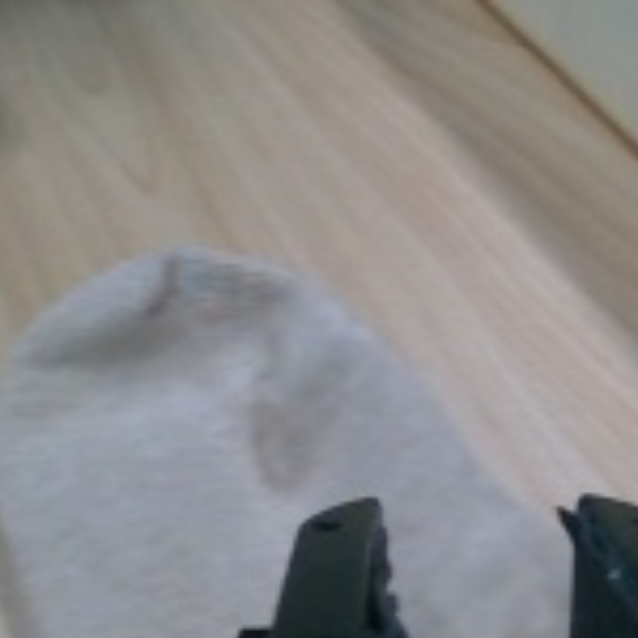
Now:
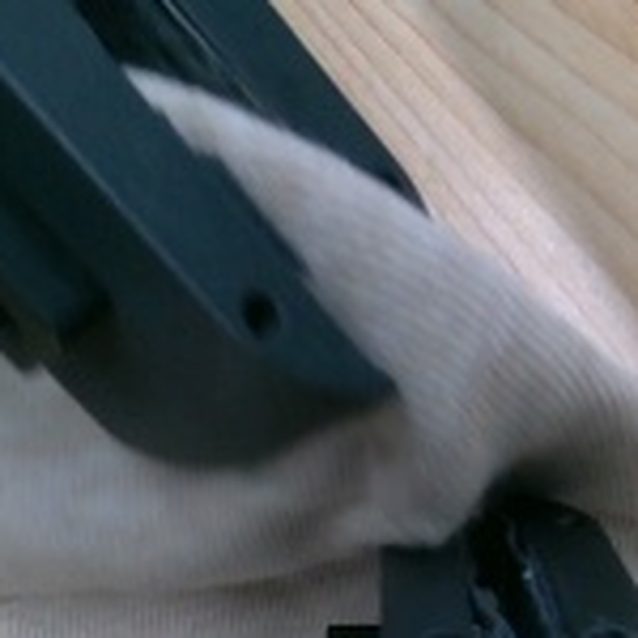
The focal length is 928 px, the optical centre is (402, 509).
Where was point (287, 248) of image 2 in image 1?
moved
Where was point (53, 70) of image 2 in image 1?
out of view
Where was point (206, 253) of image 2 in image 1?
moved
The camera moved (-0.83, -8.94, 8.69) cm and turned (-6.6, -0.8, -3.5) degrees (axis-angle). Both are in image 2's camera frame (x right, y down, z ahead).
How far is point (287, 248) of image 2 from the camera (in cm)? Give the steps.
Match in image 1: it moved, so can't triangulate
Depth by eye ≈ 7.2 cm
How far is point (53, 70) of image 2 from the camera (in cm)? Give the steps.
Match in image 1: out of view, so can't triangulate
Depth by eye ≈ 5.4 cm
